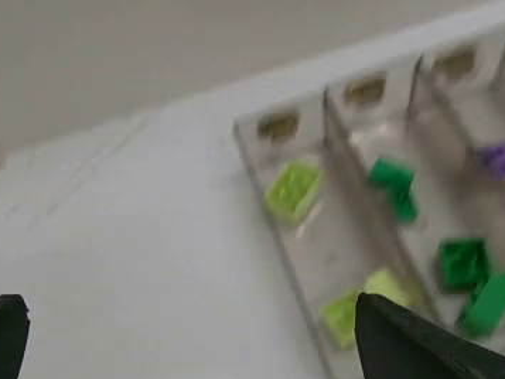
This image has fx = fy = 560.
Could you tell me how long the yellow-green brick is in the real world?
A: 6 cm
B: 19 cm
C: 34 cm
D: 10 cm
A: 6 cm
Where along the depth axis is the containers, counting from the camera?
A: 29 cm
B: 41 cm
B: 41 cm
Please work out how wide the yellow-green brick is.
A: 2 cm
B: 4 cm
B: 4 cm
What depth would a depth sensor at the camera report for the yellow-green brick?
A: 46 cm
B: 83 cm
A: 46 cm
